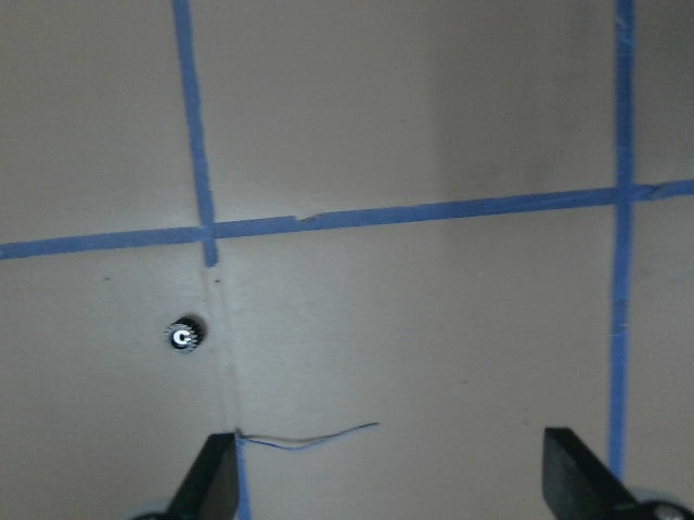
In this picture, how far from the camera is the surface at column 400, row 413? ~32.6 centimetres
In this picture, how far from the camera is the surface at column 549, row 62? ~27.9 centimetres
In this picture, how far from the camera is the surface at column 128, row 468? ~34.5 centimetres
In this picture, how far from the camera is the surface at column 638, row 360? ~31.0 centimetres
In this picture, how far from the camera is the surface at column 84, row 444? ~34.4 centimetres
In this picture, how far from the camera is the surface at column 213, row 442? ~13.7 centimetres
